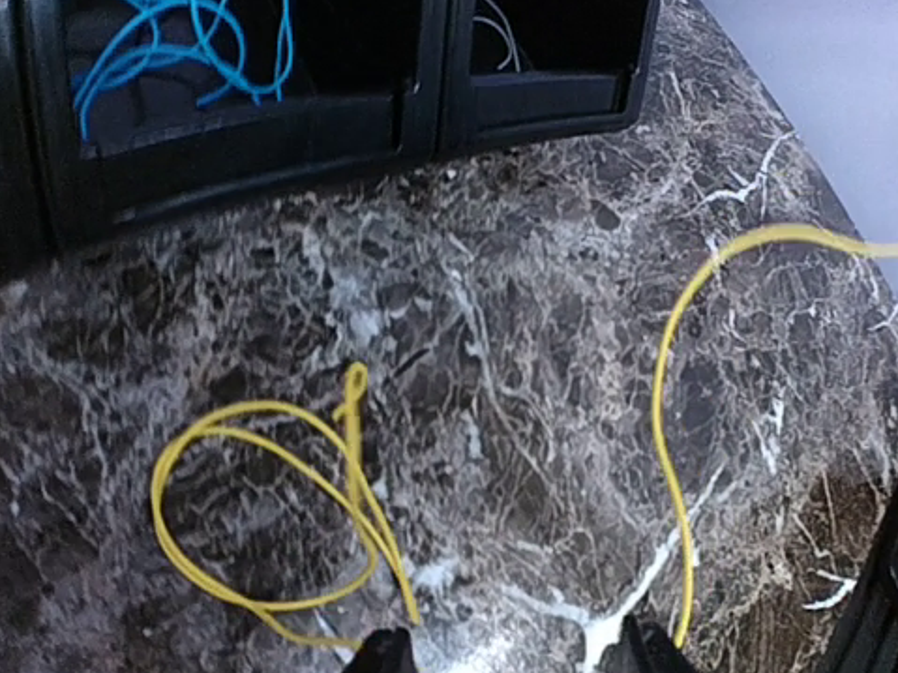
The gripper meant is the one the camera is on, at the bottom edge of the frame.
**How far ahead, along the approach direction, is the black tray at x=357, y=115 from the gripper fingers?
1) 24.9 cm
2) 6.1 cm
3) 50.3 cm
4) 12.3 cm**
4

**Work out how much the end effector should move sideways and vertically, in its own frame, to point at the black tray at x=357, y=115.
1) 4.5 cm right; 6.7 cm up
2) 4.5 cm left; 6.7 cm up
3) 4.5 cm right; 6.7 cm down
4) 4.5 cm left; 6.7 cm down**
2

